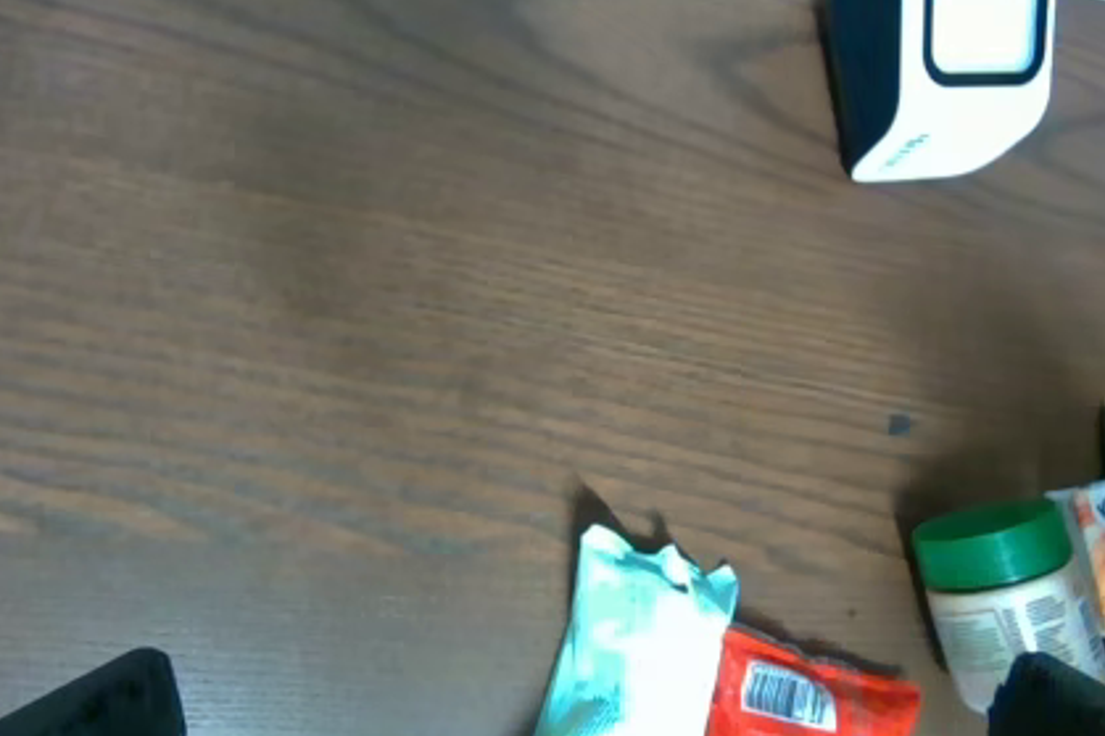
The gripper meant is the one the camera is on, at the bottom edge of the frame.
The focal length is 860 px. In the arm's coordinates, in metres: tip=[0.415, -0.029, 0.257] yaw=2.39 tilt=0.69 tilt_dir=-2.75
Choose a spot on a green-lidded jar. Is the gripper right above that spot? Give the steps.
Green-lidded jar: pixel (998, 568)
Spot straight below the gripper: (358, 579)
Offset right in the image ≈ 0.266 m
Offset up in the image ≈ 0.005 m
Image right, in the arm's axes = (cos(yaw), sin(yaw)) = (cos(2.39), sin(2.39)) = (-0.731, 0.683)
Image up, in the arm's axes = (-sin(yaw), cos(yaw)) = (-0.683, -0.731)
Move = offset right × image right + offset up × image up = 0.266 × (-0.731, 0.683) + 0.005 × (-0.683, -0.731) = (-0.198, 0.178) m
Target = tip + move = (0.415, -0.029) + (-0.198, 0.178) = (0.217, 0.149) m
Distance to move = √((-0.198)² + 0.178²) = 0.266 m
Lined up (within 0.02 m)? 0.266 ≥ 0.02, so no
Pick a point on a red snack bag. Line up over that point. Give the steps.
Red snack bag: pixel (810, 724)
Spot straight below the gripper: (358, 579)
Offset right in the image ≈ 0.188 m
Offset up in the image ≈ -0.060 m
Image right, in the arm's axes = (cos(yaw), sin(yaw)) = (cos(2.39), sin(2.39)) = (-0.731, 0.683)
Image up, in the arm's axes = (-sin(yaw), cos(yaw)) = (-0.683, -0.731)
Move = offset right × image right + offset up × image up = 0.188 × (-0.731, 0.683) + (-0.060) × (-0.683, -0.731) = (-0.096, 0.172) m
Target = tip + move = (0.415, -0.029) + (-0.096, 0.172) = (0.319, 0.143) m
Distance to move = √((-0.096)² + 0.172²) = 0.197 m
Lined up to begin with (within 0.02 m)? 0.197 ≥ 0.02, so no
